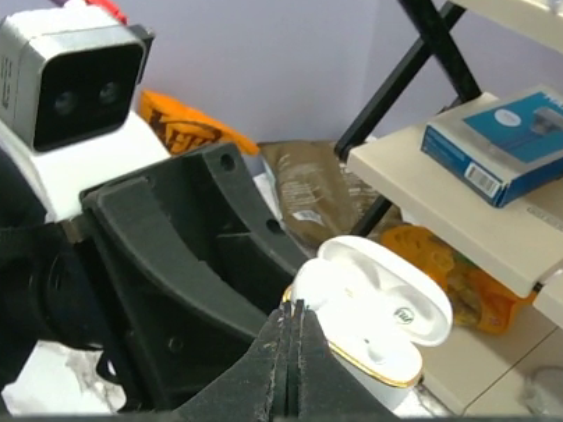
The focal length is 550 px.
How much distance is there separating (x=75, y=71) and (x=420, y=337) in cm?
14.5

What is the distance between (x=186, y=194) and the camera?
22.4 centimetres

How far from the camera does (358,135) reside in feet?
1.948

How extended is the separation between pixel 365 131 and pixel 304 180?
261 mm

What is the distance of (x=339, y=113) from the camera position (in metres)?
1.016

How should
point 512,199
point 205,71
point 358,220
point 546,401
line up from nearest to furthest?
point 512,199 < point 546,401 < point 358,220 < point 205,71

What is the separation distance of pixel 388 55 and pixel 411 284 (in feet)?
2.720

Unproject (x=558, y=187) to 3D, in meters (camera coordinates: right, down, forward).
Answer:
(0.286, -0.025, 0.550)

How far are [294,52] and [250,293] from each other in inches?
27.78

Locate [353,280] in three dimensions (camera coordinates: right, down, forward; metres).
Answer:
(0.025, 0.024, 0.190)

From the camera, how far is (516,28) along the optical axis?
375mm

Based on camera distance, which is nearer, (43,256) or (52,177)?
(52,177)

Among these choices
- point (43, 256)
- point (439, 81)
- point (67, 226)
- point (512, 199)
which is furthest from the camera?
point (439, 81)

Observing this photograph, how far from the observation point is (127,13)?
26.89 inches

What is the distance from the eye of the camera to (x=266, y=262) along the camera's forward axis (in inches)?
8.44

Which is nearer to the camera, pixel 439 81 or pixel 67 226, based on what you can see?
pixel 67 226

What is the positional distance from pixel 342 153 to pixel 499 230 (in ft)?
0.610

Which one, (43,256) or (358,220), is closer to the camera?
(43,256)

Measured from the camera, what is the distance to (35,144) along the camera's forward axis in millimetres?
193

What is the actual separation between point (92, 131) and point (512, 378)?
566 millimetres

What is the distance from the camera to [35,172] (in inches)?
7.79

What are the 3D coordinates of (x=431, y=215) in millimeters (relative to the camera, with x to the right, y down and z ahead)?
(142, 4, 511)

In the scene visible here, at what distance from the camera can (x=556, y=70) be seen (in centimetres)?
70.8
